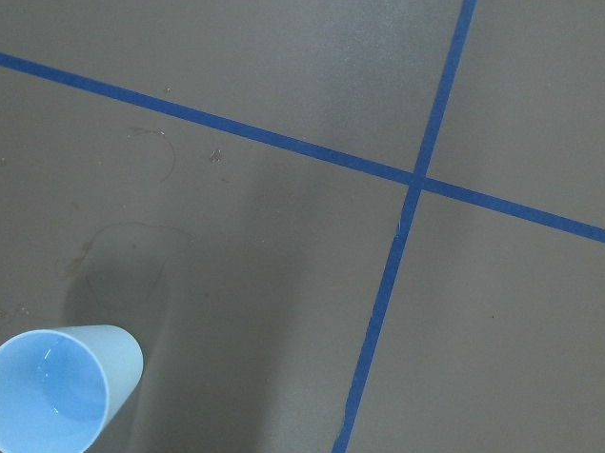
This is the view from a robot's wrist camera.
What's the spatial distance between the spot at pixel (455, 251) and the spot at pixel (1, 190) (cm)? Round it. 35
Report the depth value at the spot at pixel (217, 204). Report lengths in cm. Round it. 34
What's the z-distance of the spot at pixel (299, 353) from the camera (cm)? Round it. 33
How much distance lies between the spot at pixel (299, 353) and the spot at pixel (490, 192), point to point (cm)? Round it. 19
